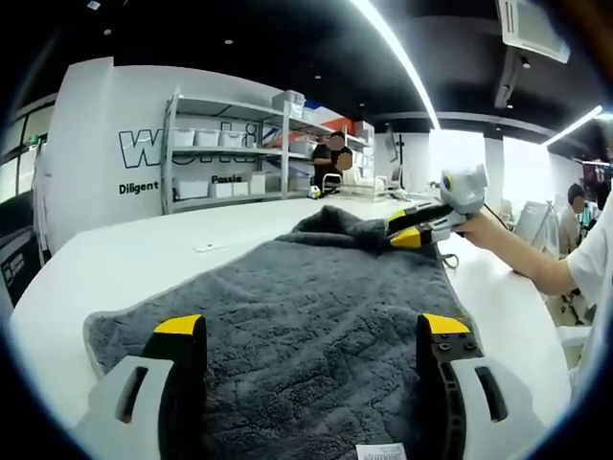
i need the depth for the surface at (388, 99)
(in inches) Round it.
Its depth is about 152 inches.
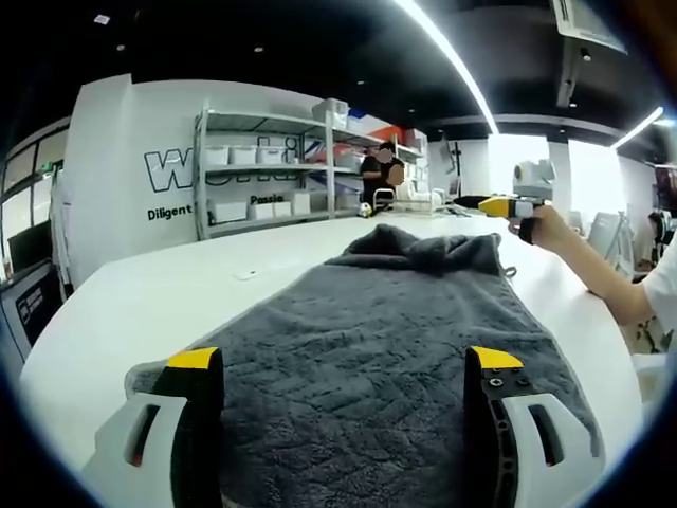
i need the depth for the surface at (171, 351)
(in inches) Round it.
Its depth is about 6 inches.
